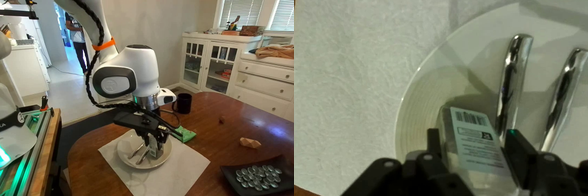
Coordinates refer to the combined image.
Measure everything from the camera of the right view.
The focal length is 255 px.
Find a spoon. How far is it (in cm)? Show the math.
Position in the image: (514, 81)
Endpoints: (501, 84), (522, 89)
Size in pixels = sqrt((522 - 501)^2 + (89 - 84)^2) = 22 px
Real size ≈ 1.7 cm
Distance from the camera = focal length * real size / size in pixels = 255 * 1.7 / 22 = 19.7 cm
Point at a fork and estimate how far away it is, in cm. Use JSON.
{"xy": [566, 93], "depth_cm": 19.9}
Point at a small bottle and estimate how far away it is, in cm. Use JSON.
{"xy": [479, 141], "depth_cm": 16.3}
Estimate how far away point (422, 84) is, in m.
0.189
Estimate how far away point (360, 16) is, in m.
0.201
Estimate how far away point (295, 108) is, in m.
0.237
